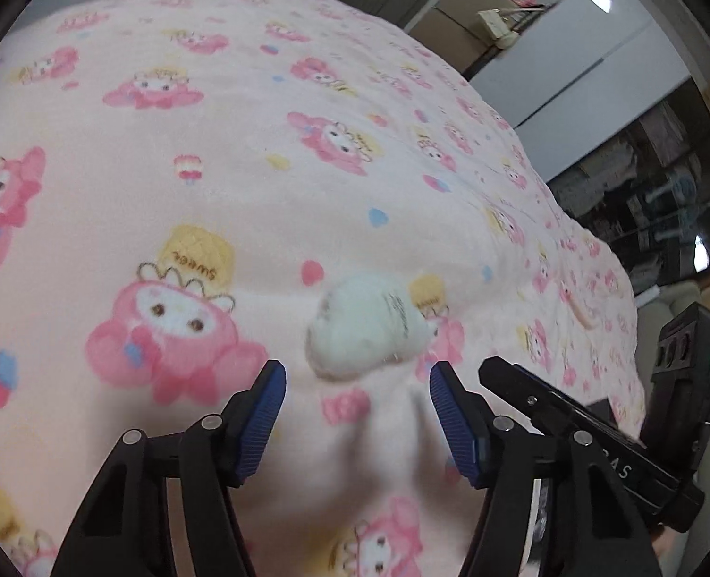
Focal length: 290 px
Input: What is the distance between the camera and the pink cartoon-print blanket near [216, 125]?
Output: 17.0 cm.
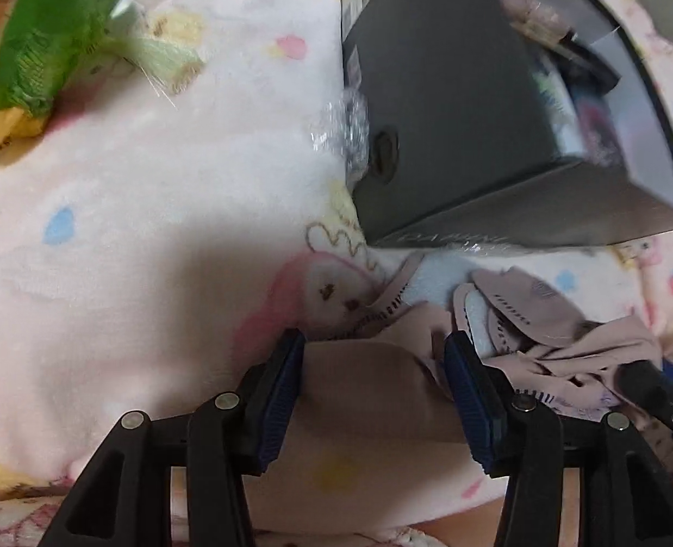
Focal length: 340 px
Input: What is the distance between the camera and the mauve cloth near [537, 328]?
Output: 13.4 cm.
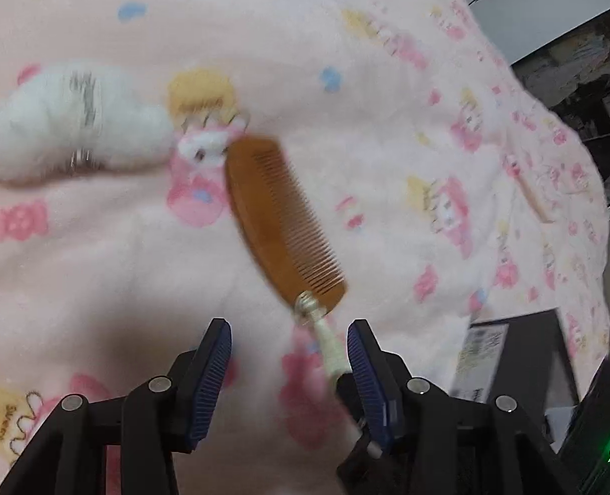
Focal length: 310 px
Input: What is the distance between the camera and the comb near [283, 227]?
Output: 18.6 cm.
